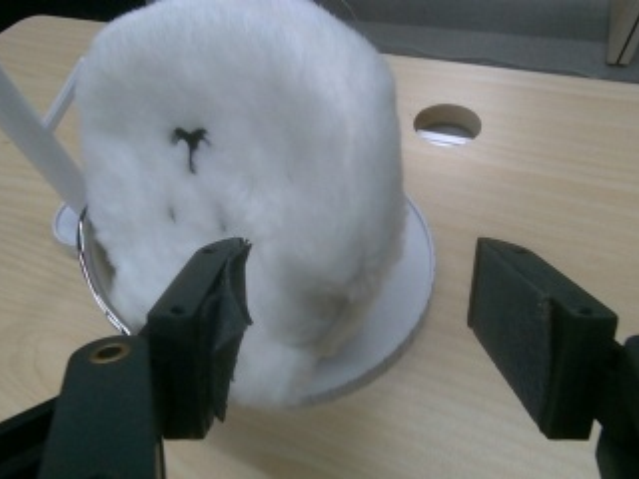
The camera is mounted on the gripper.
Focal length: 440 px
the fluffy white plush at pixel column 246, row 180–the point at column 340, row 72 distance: 4.7 centimeters.
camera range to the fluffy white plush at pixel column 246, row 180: 13.8 centimeters.
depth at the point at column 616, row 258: 24.6 centimeters.
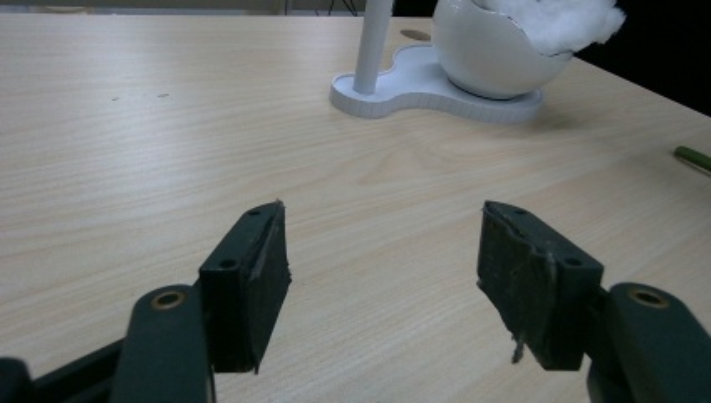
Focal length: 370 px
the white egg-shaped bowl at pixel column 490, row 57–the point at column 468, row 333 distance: 24.0 centimeters.
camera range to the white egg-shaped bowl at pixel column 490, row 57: 31.1 centimeters.
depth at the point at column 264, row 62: 36.8 centimeters.
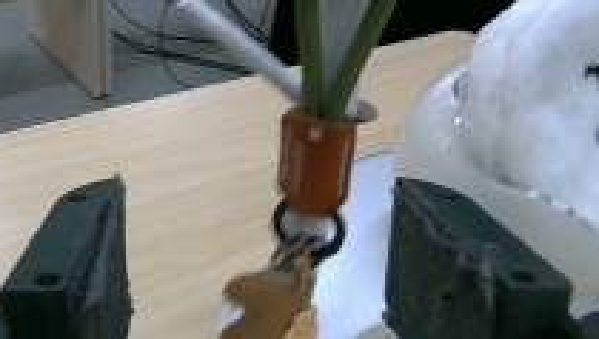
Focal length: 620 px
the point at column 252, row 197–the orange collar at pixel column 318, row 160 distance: 19.1 centimeters.
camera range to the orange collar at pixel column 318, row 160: 21.1 centimeters.
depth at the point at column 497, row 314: 7.6 centimeters.
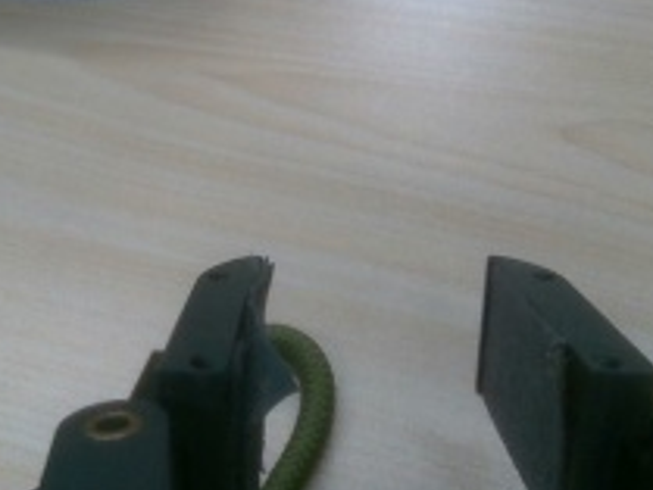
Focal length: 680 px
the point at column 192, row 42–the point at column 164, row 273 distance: 8.2 centimeters.
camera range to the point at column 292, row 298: 15.4 centimeters.
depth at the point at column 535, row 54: 19.3 centimeters.
